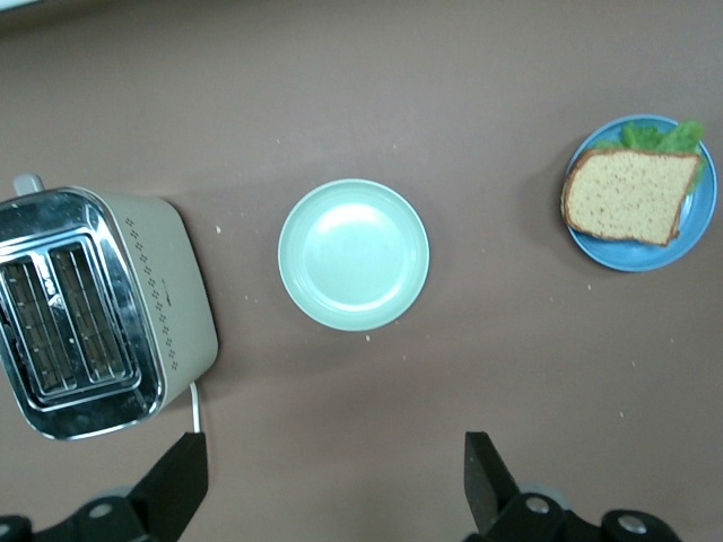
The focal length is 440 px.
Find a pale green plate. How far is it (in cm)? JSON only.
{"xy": [353, 254], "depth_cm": 59.0}
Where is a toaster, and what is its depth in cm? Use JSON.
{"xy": [96, 311], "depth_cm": 43.3}
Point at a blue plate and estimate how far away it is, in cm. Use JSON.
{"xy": [678, 252], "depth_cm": 57.3}
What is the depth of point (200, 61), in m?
0.57
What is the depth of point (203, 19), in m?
0.56
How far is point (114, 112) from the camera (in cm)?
57.9
